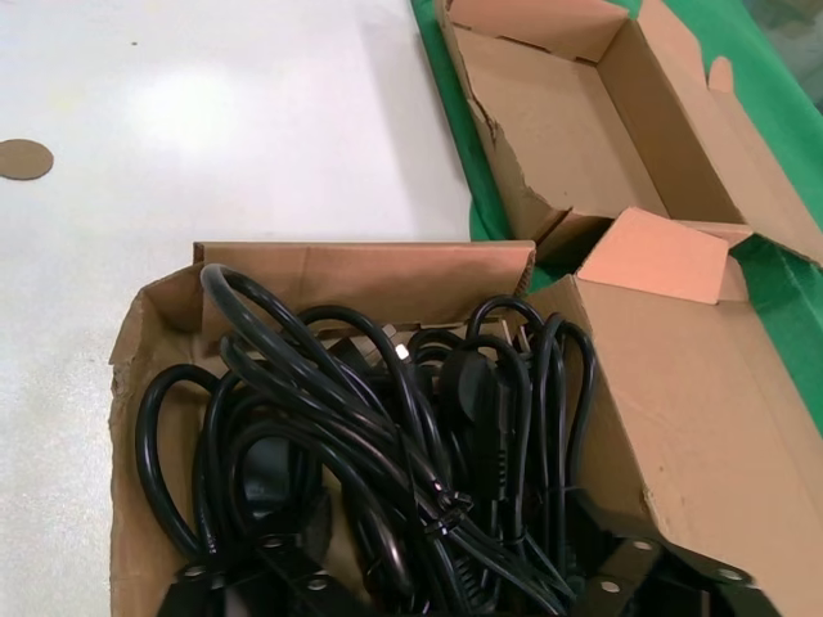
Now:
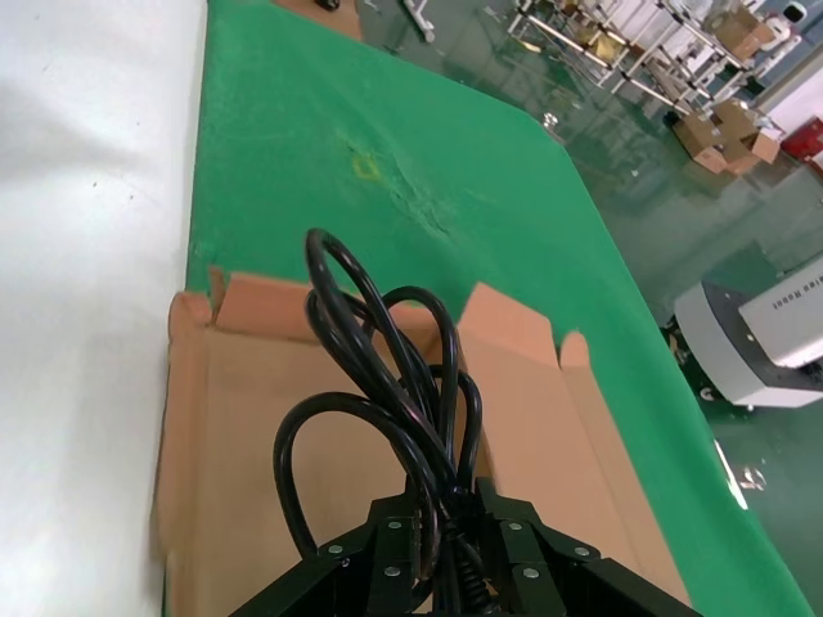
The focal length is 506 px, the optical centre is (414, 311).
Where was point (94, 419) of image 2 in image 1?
[385, 75]
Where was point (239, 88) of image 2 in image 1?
out of view
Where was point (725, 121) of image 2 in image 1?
out of view
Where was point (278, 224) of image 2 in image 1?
out of view
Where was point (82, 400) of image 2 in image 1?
[373, 62]
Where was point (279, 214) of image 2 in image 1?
out of view
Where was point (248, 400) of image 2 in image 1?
[483, 74]
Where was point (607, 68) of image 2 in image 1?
out of view
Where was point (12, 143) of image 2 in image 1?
out of view
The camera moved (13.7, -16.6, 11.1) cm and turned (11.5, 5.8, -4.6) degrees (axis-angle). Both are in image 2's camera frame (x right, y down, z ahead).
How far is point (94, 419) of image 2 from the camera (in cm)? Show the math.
In image 1: (385, 75)
Lens distortion: small
Corrected for the turn = (385, 75) rotated by (-11.5, -5.8, 4.6) degrees = (351, 185)
Disparity in x = 351 − 94 = 257 px
Pixels from centre = 351 − 414 = -63 px
Depth = (focal length × move right − pixels from centre × move ahead) / disparity = (506 × 13.7 − (-63) × 11.1) / 257 = (6932.2 − (-699.3)) / 257 = 7631.5 / 257 = 29.7 cm
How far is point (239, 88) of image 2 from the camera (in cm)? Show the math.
In image 1: out of view, so can't triangulate
Depth by eye ≈ 53.5 cm
